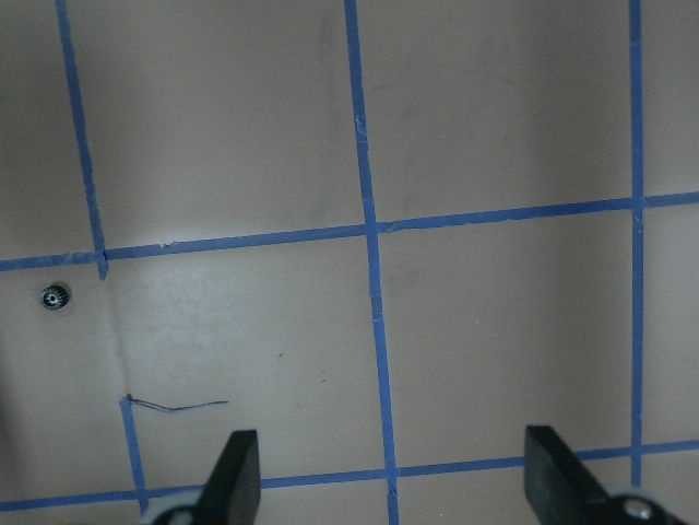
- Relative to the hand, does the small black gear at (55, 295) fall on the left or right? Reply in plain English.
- Relative to the end effector, the small black gear at (55, 295) falls on the left.
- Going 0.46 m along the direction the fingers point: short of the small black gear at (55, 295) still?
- nope
